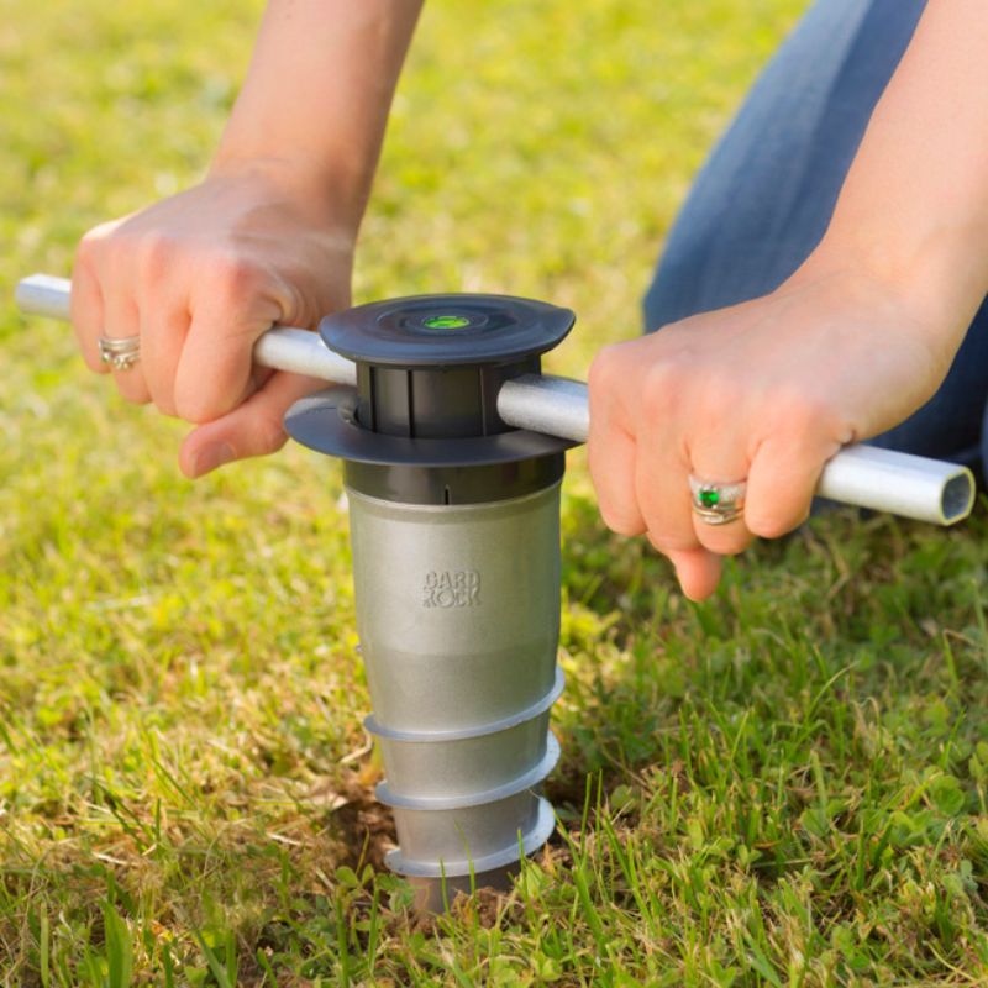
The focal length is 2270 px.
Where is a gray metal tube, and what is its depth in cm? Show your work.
Location: (572, 422)
Endpoints: (16, 297), (972, 504)
Size in the image = sqrt((972 - 16)**2 + (504 - 297)**2) = 978 px
Real size ~ 36.7 cm
Distance from the camera = focal length * real size / size in the image = 2270 * 36.7 / 978 = 85.2 cm
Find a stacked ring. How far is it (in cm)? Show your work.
Location: (718, 500)
Endpoints: (689, 492), (744, 505)
Size in the image = sqrt((744 - 689)**2 + (505 - 492)**2) = 57 px
Real size ~ 2.0 cm
Distance from the camera = focal length * real size / size in the image = 2270 * 2.0 / 57 = 79.6 cm
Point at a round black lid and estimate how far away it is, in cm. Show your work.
Location: (445, 331)
Endpoints: (321, 336), (571, 326)
Size in the image = sqrt((571 - 321)**2 + (336 - 326)**2) = 250 px
Real size ~ 9.7 cm
Distance from the camera = focal length * real size / size in the image = 2270 * 9.7 / 250 = 88.1 cm
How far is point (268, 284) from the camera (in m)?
0.962
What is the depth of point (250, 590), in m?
1.279
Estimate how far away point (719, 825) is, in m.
0.981
